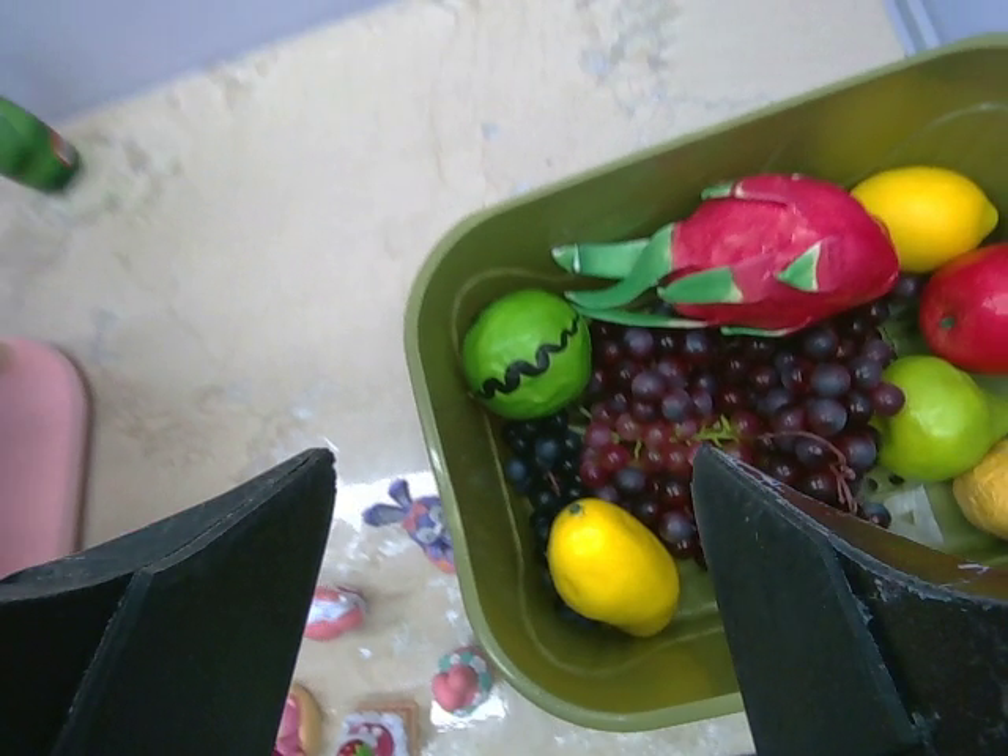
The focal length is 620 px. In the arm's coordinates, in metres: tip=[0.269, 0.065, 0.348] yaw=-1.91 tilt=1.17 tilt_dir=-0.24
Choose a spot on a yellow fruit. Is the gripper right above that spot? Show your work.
Yellow fruit: at (615, 574)
Where the gripper would land: (608, 521)
Gap right in the image: about 0.001 m
Gap up in the image: about -0.028 m
Image right, in the arm's axes = (cos(yaw), sin(yaw)) = (cos(-1.91), sin(-1.91)) = (-0.333, -0.943)
Image up, in the arm's axes = (-sin(yaw), cos(yaw)) = (0.943, -0.333)
Move = gap right * image right + gap up * image up = 0.001 * (-0.333, -0.943) + (-0.028) * (0.943, -0.333) = (-0.027, 0.008) m
Target = tip + move = (0.269, 0.065) + (-0.027, 0.008) = (0.242, 0.073) m
Distance to move = sqrt((-0.027)^2 + 0.008^2) = 0.028 m
Lined up (within 0.02 m)? 0.028 >= 0.02, so no
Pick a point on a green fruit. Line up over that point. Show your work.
Green fruit: at (526, 347)
Where the gripper would land: (608, 521)
Gap right in the image: about -0.040 m
Gap up in the image: about 0.099 m
Image right, in the arm's axes = (cos(yaw), sin(yaw)) = (cos(-1.91), sin(-1.91)) = (-0.333, -0.943)
Image up, in the arm's axes = (-sin(yaw), cos(yaw)) = (0.943, -0.333)
Move = gap right * image right + gap up * image up = -0.040 * (-0.333, -0.943) + 0.099 * (0.943, -0.333) = (0.107, 0.005) m
Target = tip + move = (0.269, 0.065) + (0.107, 0.005) = (0.376, 0.070) m
Distance to move = sqrt(0.107^2 + 0.005^2) = 0.107 m
Lined up already (within 0.02 m)? 0.107 >= 0.02, so no
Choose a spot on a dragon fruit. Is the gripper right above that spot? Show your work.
Dragon fruit: at (778, 252)
Where the gripper would land: (608, 521)
Gap right in the image: about 0.099 m
Gap up in the image: about 0.132 m
Image right, in the arm's axes = (cos(yaw), sin(yaw)) = (cos(-1.91), sin(-1.91)) = (-0.333, -0.943)
Image up, in the arm's axes = (-sin(yaw), cos(yaw)) = (0.943, -0.333)
Move = gap right * image right + gap up * image up = 0.099 * (-0.333, -0.943) + 0.132 * (0.943, -0.333) = (0.092, -0.137) m
Target = tip + move = (0.269, 0.065) + (0.092, -0.137) = (0.361, -0.072) m
Distance to move = sqrt(0.092^2 + (-0.137)^2) = 0.165 m
Lined up (within 0.02 m)? 0.165 >= 0.02, so no
